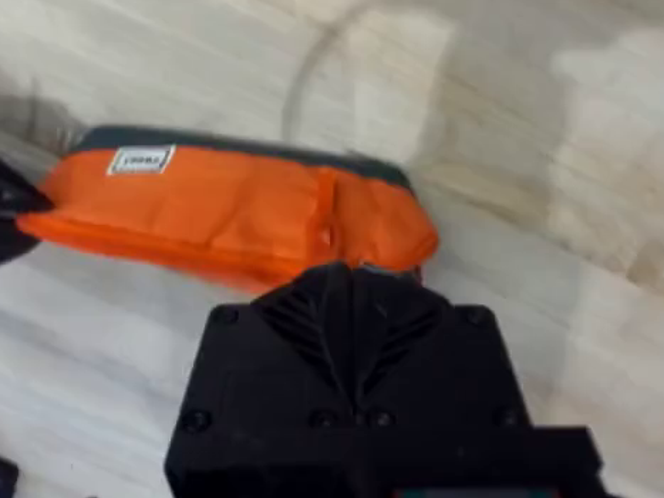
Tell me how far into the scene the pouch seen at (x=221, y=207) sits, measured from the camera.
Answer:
Approximately 0.270 m.
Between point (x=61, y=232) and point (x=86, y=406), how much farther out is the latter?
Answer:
Something like 0.169 m.
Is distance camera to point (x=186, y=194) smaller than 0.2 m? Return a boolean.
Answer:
False
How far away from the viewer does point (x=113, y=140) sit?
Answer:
I'd say 0.320 m.
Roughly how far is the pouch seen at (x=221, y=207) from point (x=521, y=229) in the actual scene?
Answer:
My estimate is 0.186 m.
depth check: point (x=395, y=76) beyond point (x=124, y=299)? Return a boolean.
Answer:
False
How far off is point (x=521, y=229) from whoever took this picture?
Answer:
It's 0.327 m away.
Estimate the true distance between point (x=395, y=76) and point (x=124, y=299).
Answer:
Looks like 0.250 m.
